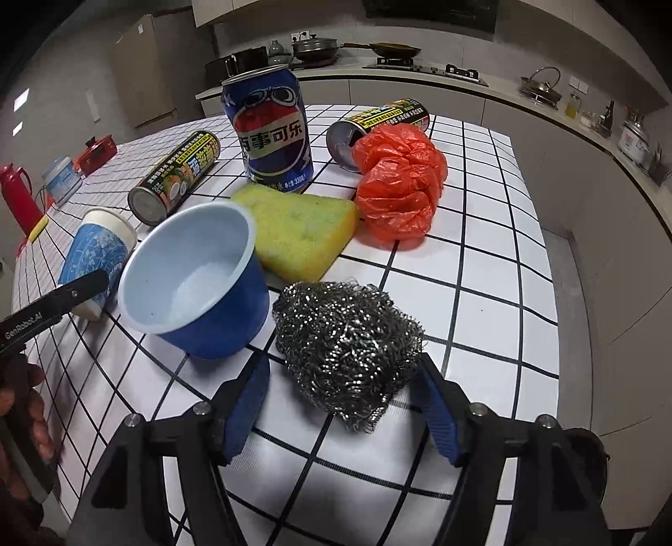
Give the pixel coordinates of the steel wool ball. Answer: x=349, y=349
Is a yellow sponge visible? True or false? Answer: True
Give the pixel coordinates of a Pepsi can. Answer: x=271, y=130
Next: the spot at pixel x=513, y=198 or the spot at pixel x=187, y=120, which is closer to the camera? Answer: The spot at pixel x=513, y=198
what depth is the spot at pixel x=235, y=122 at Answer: 15.1 cm
